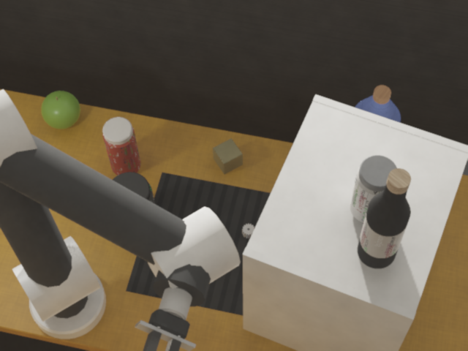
What is the Euclidean distance between the block at column 227, row 156 and the jar at column 121, row 145? -> 0.22 m.
What is the Euclidean distance between the point at column 20, row 300 and the bottle at column 385, row 221? -> 0.80 m.
What is the Euclidean distance between the point at column 23, row 237 and the point at column 284, row 285? -> 0.42 m.
What is the Euclidean distance between the point at column 168, row 263 and the point at column 379, row 179? -> 0.34 m.
What is the Euclidean distance between the point at column 137, row 175 and the point at column 172, row 42? -> 0.54 m.
